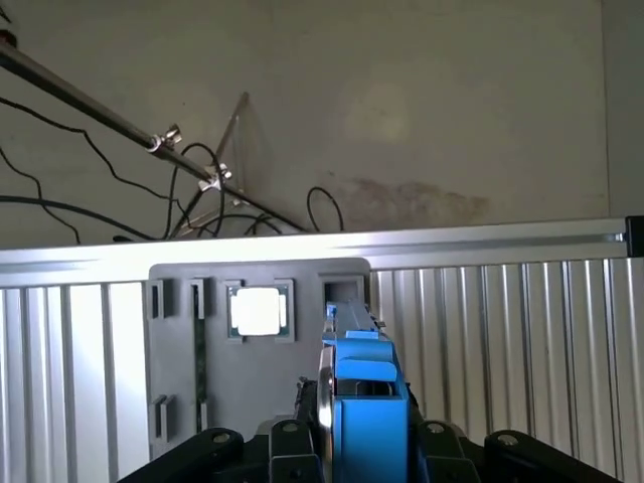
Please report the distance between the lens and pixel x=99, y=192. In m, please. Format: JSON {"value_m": 1.23}
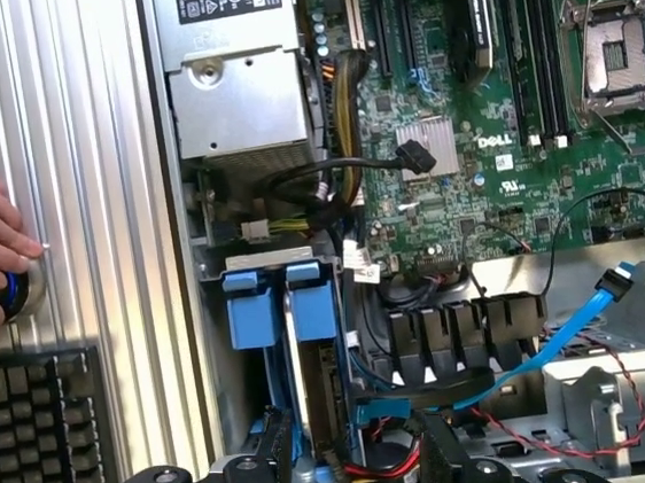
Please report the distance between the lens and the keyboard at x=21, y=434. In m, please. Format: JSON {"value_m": 0.36}
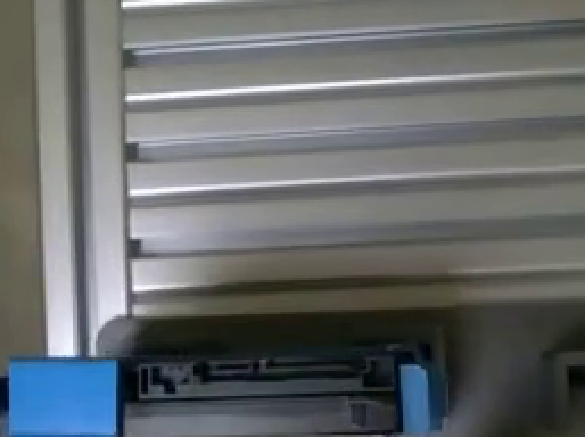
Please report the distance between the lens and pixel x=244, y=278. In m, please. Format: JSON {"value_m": 0.37}
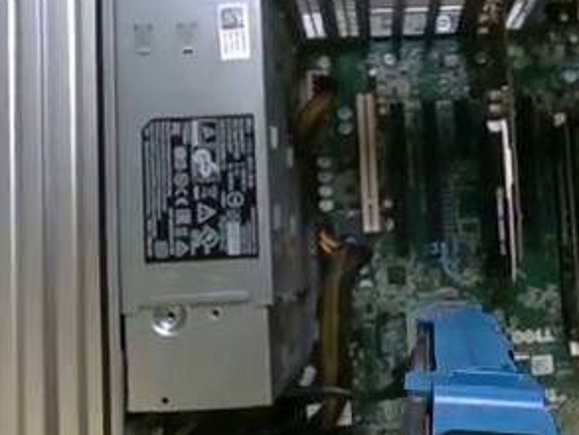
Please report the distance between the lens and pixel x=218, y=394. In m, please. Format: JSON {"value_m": 0.35}
